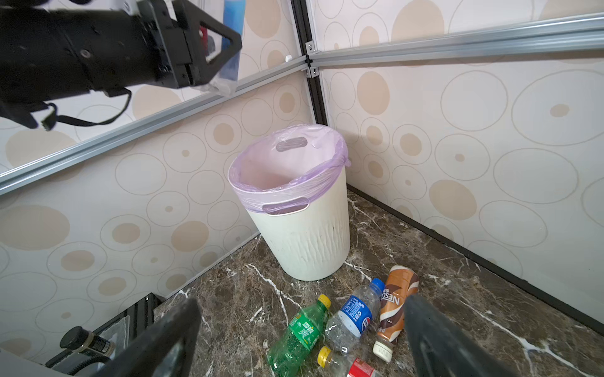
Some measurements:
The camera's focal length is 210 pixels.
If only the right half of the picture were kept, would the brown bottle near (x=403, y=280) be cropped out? no
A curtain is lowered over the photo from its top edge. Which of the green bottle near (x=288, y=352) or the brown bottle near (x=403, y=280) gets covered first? the brown bottle
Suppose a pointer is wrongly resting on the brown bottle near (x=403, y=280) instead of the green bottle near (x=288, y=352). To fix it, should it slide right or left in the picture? left
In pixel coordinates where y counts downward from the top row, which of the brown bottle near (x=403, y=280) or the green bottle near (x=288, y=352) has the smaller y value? the brown bottle
